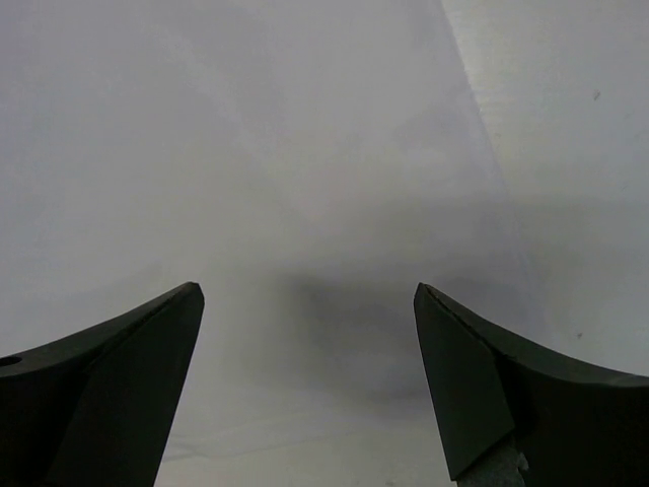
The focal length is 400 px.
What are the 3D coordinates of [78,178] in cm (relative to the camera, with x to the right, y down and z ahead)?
(-14.5, -4.2, 23.1)

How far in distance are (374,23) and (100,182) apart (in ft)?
0.57

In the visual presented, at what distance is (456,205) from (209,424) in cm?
20.3

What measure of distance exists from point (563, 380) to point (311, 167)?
159 millimetres

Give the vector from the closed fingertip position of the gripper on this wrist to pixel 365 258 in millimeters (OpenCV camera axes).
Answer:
(28, -12, 59)

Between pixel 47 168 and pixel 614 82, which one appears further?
pixel 47 168

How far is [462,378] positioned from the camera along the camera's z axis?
10.1 centimetres

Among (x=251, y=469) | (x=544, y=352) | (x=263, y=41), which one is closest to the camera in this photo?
(x=544, y=352)

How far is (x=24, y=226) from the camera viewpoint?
0.812 feet

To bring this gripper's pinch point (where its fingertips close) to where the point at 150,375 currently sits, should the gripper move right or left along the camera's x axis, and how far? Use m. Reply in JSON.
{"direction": "left", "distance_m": 0.041}

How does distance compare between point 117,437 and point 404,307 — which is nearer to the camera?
point 117,437

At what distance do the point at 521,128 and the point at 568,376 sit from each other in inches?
5.64

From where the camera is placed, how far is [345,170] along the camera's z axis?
0.653 ft

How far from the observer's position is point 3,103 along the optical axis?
0.752 feet

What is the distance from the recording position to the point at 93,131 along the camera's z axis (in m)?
0.22

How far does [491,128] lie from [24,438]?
0.629ft

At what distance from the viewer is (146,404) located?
0.341 feet

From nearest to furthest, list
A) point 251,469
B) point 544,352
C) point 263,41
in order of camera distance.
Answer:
point 544,352, point 263,41, point 251,469

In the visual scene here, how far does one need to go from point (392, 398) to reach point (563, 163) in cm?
14.8

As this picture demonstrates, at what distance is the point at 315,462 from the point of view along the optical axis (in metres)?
0.24

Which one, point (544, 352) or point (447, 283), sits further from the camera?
point (447, 283)

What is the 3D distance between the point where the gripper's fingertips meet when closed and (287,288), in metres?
0.07

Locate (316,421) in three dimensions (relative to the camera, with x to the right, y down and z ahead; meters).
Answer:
(-0.005, 0.103, 0.238)

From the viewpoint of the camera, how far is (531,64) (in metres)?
0.17

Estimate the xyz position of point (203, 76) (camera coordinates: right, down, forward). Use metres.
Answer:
(-0.062, -0.089, 0.202)

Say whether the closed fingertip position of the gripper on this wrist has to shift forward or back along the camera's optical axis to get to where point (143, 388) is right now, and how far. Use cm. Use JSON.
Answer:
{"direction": "back", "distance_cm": 4.7}

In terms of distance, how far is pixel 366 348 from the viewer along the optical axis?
0.722 ft
